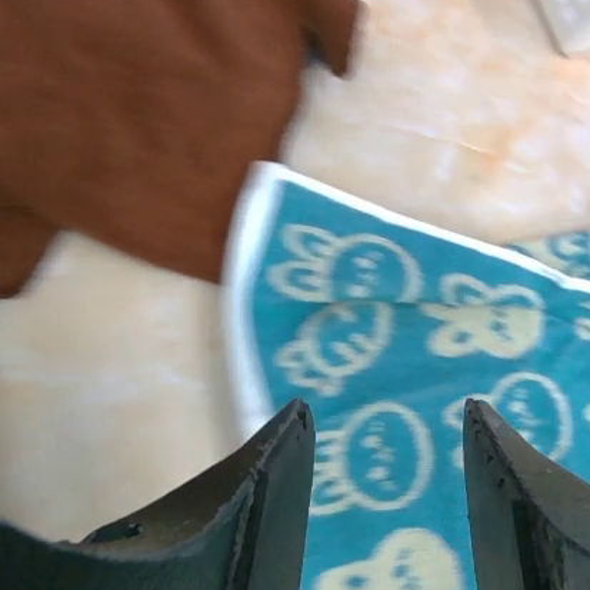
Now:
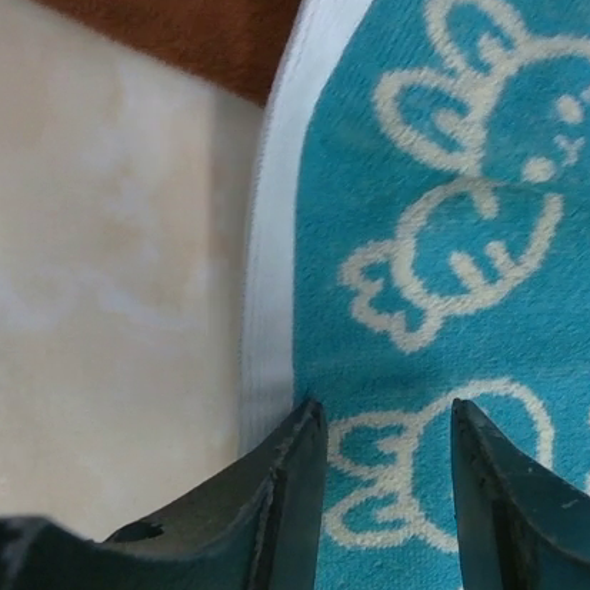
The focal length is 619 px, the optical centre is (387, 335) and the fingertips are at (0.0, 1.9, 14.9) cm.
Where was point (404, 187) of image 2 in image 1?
[299, 314]
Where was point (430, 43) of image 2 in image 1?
[291, 250]
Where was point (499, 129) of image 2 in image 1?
[335, 278]
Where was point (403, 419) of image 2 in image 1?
[333, 434]
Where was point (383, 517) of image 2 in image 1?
[329, 494]
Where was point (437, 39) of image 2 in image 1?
[293, 248]
